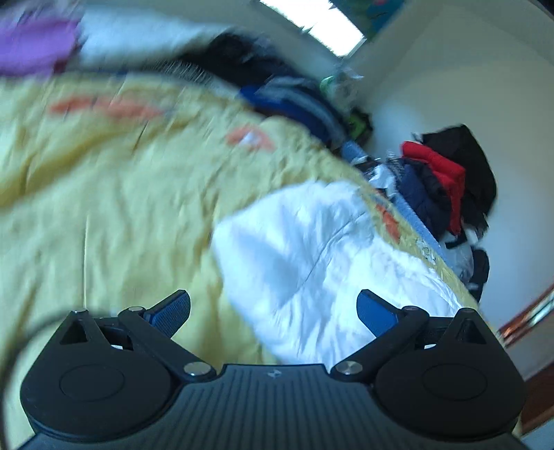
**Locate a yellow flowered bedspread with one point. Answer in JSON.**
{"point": [121, 193]}

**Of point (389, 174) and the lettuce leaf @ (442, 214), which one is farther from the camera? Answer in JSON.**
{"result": null}

